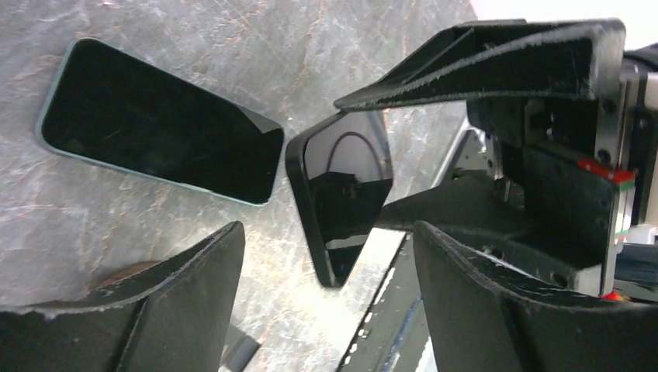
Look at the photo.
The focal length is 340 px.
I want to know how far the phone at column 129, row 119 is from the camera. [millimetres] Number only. 207
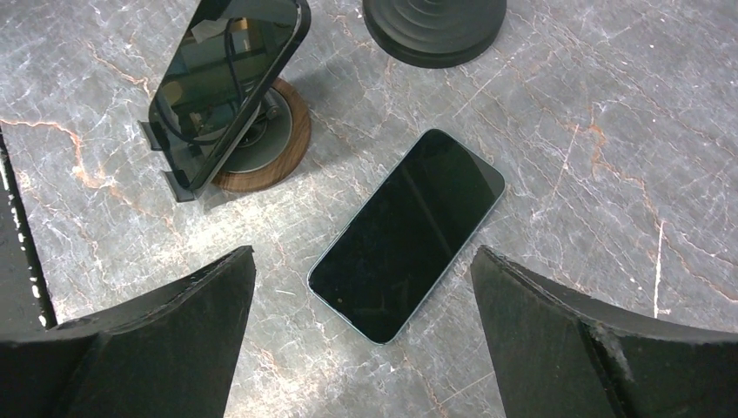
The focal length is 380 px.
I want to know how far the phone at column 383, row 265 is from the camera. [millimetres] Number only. 252
